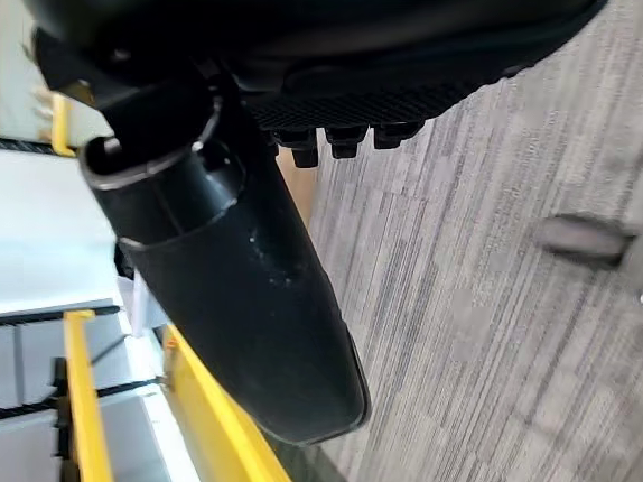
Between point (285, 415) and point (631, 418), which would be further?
point (631, 418)

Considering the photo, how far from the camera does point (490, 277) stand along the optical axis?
0.662 meters

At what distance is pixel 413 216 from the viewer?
31.32 inches

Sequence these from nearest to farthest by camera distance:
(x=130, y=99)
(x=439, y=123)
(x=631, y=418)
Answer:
(x=130, y=99) < (x=631, y=418) < (x=439, y=123)

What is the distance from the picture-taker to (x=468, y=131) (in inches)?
27.26

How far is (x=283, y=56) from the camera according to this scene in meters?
0.062

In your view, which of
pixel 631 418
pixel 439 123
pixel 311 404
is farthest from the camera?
pixel 439 123

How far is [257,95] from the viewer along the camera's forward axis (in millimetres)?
74

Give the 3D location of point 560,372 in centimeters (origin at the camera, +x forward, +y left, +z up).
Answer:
(57.5, -39.7, -21.9)

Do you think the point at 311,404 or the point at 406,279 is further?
the point at 406,279

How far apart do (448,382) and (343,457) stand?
468 millimetres

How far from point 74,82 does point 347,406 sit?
0.093 meters

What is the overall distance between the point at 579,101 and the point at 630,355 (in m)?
0.393

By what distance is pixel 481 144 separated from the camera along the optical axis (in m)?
0.672

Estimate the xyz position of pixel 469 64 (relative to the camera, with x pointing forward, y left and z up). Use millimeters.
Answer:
(63, -27, 32)

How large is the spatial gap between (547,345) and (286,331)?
26.18 inches

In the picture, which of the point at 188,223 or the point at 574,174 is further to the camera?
the point at 574,174

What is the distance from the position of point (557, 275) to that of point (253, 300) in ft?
2.126

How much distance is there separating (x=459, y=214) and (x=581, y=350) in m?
0.305

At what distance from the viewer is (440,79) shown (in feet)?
0.226

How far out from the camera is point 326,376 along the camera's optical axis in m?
0.082

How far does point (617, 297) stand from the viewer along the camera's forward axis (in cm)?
51.7

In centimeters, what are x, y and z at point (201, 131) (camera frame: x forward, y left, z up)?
(6.2, 2.2, 2.0)
